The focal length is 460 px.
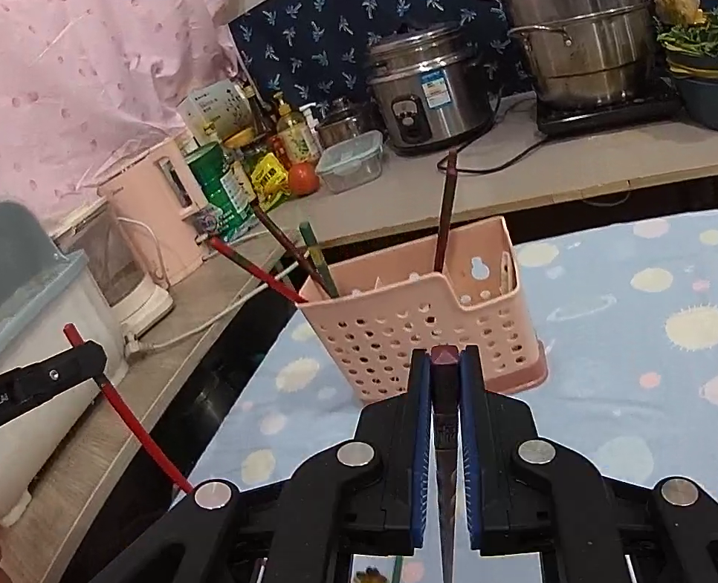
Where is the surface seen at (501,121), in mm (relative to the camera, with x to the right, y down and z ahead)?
(319, -391, 971)

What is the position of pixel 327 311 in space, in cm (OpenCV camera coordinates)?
(-2.7, 1.7, 38.8)

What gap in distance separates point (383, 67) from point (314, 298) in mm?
677

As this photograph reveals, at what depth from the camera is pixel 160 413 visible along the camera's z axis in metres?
0.531

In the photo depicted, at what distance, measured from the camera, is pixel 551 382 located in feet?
1.258

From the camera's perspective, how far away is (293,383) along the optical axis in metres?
0.564

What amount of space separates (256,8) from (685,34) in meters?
1.140

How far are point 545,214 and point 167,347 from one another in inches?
23.74

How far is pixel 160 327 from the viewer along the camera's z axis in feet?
2.334

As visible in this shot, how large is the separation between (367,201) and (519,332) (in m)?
0.554

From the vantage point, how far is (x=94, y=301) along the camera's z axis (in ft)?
1.869

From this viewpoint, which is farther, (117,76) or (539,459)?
(117,76)

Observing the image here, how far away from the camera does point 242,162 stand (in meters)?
1.138

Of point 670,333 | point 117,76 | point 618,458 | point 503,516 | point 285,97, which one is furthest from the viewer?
point 285,97

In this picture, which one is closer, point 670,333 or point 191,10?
point 670,333

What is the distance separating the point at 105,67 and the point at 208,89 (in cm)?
37.8

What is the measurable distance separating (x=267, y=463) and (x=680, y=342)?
42.5 centimetres

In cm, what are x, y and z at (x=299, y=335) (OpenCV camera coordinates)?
(-8.5, 6.3, 65.4)

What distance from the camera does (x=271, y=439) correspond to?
49.3 centimetres

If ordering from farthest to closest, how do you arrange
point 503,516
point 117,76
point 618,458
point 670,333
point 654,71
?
1. point 117,76
2. point 654,71
3. point 670,333
4. point 618,458
5. point 503,516

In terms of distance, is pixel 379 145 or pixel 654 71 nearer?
pixel 654 71

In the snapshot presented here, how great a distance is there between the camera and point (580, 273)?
486 millimetres

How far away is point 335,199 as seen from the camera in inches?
37.51
